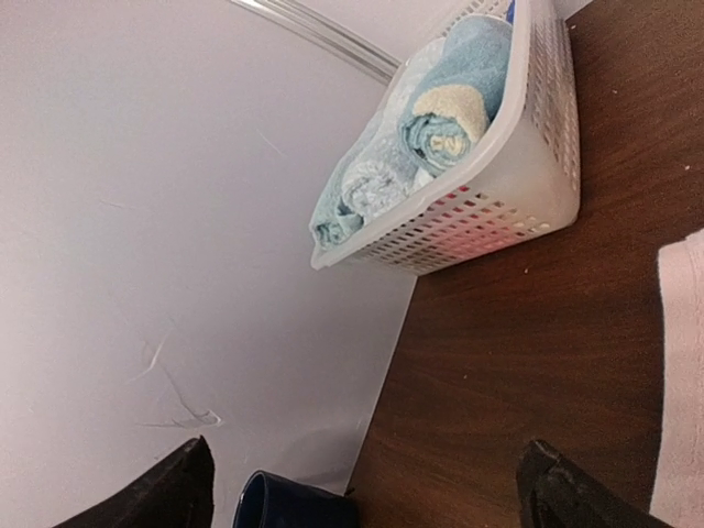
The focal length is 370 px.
Find the distance between the surface at x=578, y=273 and the camera. I need it in cm. A rough figure will do.
Answer:
20
How far is it from the surface at x=585, y=112 over to the surface at x=281, y=294, in cm? A rough figure will do.
Answer:
34
Is the surface at x=281, y=294 set back farther from the camera than the surface at x=399, y=429? True or false?
Answer:
true
Find the distance between the surface at x=270, y=348 and the camera. I need it in cm. A rough figure will do.
Answer:
37
Calculate the distance from the surface at x=270, y=348 to the surface at x=184, y=249. I need it in cm. A rough figure will do.
Answer:
14
Tell me if the surface at x=585, y=112 is beyond 18cm from the camera. True or false?
Answer:
true
What depth does the camera see the surface at x=438, y=70 at, in cm? A rough figure will do.
Answer:
19
